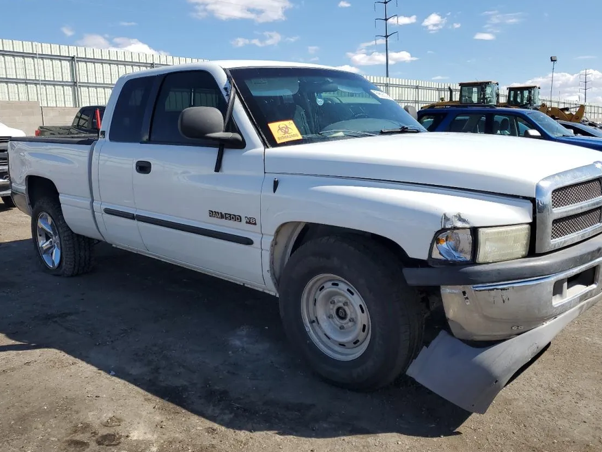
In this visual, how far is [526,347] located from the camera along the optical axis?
277cm

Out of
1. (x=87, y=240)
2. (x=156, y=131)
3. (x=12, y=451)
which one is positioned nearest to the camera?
(x=12, y=451)

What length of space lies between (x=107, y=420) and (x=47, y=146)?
11.1ft

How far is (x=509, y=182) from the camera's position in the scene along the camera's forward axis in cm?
266

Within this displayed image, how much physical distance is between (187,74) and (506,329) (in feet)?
9.62

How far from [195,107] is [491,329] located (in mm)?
2188

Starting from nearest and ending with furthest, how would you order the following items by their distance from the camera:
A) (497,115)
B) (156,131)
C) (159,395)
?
1. (159,395)
2. (156,131)
3. (497,115)

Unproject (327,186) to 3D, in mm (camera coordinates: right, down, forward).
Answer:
(152, -226, 3099)

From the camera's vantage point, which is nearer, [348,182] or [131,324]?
[348,182]

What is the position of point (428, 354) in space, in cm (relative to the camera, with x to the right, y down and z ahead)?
(66, 66, 283)

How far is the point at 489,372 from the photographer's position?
2.70 metres

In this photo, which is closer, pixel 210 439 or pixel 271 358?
pixel 210 439

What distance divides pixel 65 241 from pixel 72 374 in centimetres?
228

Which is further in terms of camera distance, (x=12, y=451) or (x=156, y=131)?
(x=156, y=131)

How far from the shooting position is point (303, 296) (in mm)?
3306

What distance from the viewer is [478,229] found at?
101 inches

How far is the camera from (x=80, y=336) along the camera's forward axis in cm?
415

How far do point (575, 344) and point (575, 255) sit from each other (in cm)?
145

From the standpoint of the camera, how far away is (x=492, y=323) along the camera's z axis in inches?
104

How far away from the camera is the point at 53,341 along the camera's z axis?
4049mm

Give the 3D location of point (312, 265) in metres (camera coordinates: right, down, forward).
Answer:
(0.07, 0.23, 3.17)

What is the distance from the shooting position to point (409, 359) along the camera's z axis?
117 inches

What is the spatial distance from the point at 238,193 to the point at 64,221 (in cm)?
271
